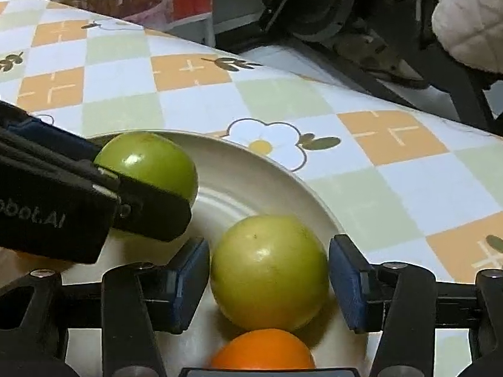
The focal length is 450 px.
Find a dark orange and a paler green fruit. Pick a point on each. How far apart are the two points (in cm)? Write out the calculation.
Dark orange: pixel (264, 348), depth ≈ 13.3 cm
Paler green fruit: pixel (267, 280), depth ≈ 13.5 cm
Offset across the image ≈ 2.3 cm
Depth offset = 13.5 - 13.3 = 0.2 cm
Total distance = √(offset across the image² + depth offset²) = √(2.3² + 0.2²) = 2.3 cm
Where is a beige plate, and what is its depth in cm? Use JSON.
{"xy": [240, 185], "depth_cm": 21.9}
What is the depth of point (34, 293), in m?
0.08
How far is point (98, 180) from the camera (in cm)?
12.2
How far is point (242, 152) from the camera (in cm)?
22.2
